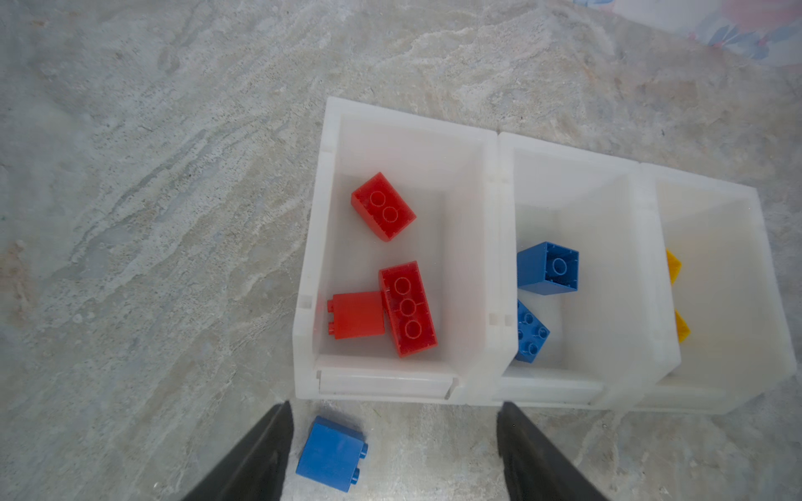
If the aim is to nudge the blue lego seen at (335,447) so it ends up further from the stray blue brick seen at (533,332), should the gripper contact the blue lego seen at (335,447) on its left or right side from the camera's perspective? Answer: Right
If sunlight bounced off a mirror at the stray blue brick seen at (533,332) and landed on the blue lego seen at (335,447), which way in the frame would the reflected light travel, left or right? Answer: Left
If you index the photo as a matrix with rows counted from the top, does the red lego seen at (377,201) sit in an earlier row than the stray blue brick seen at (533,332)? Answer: Yes
